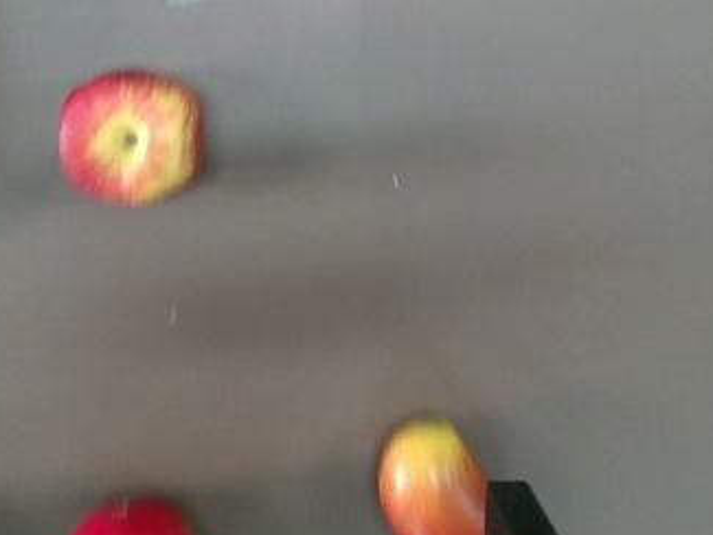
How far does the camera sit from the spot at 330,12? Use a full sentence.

The camera is separated from the spot at 330,12 by 18 inches.

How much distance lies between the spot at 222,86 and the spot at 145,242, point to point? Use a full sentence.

Measured in 3D, the distance from the spot at 222,86 to the spot at 145,242 is 4 inches.

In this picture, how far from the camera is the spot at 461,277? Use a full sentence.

The distance from the camera to the spot at 461,277 comes out to 20 inches.

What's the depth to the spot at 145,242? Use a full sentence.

Along the camera's viewing axis, the spot at 145,242 is 19 inches out.

